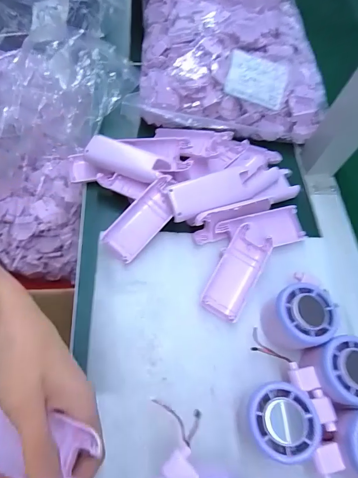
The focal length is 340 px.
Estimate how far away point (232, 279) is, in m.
0.360
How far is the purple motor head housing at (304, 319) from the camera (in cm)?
32.9
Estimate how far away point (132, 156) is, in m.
0.405
